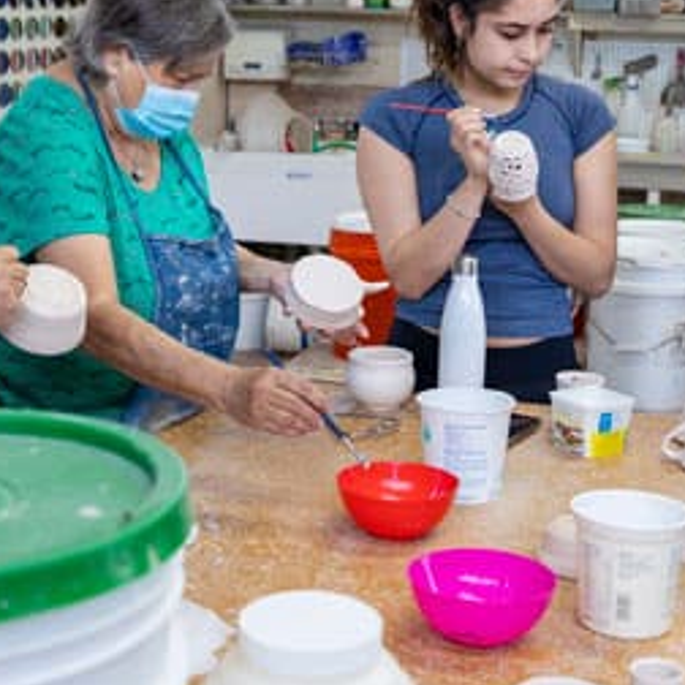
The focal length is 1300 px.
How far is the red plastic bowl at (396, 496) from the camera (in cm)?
156.3
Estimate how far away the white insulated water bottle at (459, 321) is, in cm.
193.8
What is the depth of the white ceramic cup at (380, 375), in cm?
198.3
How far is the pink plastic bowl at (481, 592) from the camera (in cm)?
128.4
